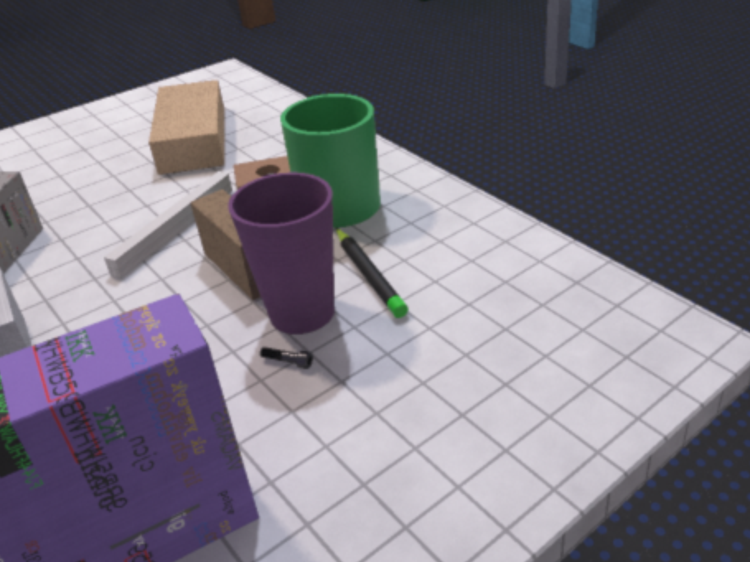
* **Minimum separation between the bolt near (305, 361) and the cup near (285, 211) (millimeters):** 23
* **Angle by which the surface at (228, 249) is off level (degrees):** 89
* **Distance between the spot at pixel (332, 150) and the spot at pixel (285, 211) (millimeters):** 90
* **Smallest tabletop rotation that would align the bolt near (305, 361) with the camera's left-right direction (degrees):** 21
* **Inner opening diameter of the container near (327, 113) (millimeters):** 72
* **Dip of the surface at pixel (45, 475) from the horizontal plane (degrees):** 90
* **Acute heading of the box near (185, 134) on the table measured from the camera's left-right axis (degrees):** 81
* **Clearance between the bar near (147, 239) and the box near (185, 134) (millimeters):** 45
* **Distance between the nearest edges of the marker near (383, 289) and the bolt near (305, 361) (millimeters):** 69
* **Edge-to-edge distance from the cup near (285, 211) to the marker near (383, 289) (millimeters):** 31
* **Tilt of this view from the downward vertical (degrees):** 53
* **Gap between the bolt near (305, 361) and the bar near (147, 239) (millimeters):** 170
